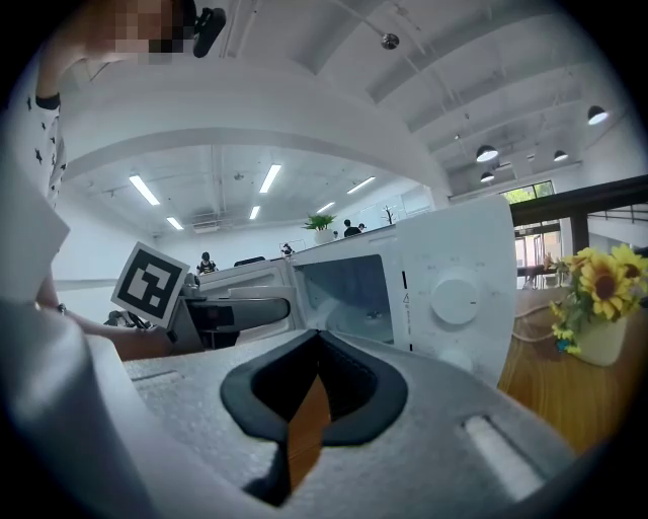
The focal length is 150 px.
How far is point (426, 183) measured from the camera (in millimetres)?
3034

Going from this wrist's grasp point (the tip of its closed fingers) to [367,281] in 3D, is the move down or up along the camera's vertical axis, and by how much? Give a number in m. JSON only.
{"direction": "down", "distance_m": 0.032}

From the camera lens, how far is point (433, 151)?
324.2cm

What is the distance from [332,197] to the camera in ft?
16.90

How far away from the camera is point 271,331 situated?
389 mm

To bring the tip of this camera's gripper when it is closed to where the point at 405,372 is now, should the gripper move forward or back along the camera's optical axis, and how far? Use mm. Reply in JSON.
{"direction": "back", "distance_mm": 52}

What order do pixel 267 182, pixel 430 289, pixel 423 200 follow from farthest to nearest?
pixel 423 200
pixel 267 182
pixel 430 289

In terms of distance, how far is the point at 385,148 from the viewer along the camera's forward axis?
2.08 metres

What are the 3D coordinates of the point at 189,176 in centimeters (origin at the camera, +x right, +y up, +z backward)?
(-298.8, 181.5, -255.0)

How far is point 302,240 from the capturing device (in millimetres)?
5387

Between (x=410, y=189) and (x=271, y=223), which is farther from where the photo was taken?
(x=271, y=223)

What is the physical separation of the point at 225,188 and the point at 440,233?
470.0cm

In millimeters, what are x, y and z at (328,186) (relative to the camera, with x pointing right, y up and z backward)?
(181, 2360, -4765)

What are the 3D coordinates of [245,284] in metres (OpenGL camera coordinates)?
(-0.201, -0.069, -0.370)

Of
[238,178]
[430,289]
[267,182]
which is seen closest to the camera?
[430,289]

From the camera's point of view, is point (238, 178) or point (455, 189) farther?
point (455, 189)

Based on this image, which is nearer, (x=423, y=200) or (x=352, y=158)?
(x=352, y=158)

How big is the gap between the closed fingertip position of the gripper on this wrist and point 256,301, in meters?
0.08

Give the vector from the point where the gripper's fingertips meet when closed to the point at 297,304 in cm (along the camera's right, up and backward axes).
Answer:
(-6.7, -8.2, -31.9)

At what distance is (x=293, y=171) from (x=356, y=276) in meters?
3.99

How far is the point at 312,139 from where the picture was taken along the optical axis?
52.84 inches

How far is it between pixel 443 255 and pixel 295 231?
548.7cm

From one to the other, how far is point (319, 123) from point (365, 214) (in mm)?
3712

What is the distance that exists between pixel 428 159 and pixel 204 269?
6.54 metres

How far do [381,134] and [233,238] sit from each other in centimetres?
515.2

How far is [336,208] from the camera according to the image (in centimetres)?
551.7

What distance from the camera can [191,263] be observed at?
4.21 metres
